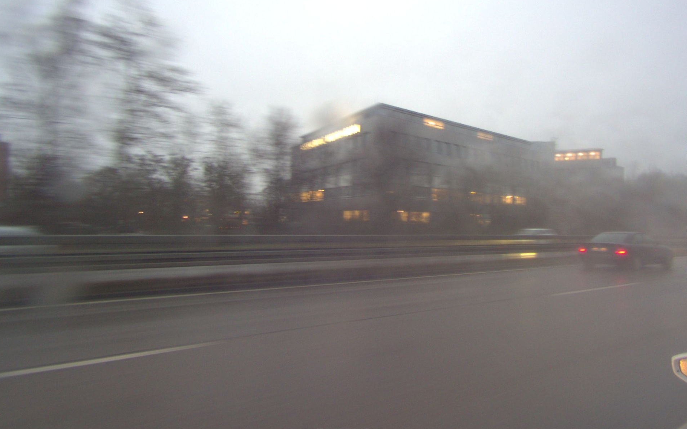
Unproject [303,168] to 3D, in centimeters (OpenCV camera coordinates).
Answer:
(-373, -416, 3350)

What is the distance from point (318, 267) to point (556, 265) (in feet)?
28.0

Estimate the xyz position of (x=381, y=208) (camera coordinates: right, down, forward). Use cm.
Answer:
(340, -53, 3172)

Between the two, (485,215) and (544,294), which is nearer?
(544,294)

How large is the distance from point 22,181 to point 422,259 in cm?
2280

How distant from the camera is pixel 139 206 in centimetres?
2516

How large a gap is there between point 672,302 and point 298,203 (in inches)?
990

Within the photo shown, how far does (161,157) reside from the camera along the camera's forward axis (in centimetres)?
2916

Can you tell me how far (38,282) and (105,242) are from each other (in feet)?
4.45

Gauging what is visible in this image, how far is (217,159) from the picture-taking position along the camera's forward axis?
34.5m

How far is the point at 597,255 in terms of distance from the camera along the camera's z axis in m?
11.7

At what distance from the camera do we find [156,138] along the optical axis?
33769mm

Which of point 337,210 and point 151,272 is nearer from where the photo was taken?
point 151,272

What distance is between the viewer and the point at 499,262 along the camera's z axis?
44.0 ft

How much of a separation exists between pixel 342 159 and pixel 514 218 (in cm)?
2645

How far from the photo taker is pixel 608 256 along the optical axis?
11544 millimetres

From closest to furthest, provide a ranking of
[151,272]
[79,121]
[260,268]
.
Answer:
[151,272]
[260,268]
[79,121]

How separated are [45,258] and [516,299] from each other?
951cm

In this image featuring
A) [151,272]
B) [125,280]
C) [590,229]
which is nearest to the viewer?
[125,280]

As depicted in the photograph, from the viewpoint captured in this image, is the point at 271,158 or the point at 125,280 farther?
the point at 271,158

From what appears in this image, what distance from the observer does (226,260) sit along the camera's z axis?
29.0 ft

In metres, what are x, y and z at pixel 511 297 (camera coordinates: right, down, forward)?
(3.44, 1.63, 7.23)

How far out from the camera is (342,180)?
2486 inches
